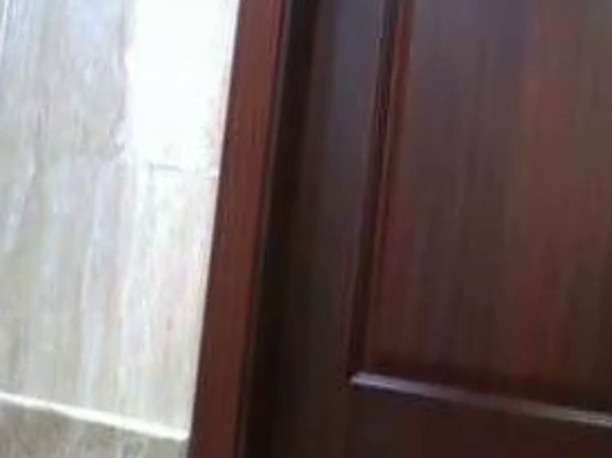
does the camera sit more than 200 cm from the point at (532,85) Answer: no
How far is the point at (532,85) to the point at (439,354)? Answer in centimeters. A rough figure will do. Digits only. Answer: 33
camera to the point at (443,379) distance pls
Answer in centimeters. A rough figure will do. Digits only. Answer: 105
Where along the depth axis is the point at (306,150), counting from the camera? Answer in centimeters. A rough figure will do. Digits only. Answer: 115
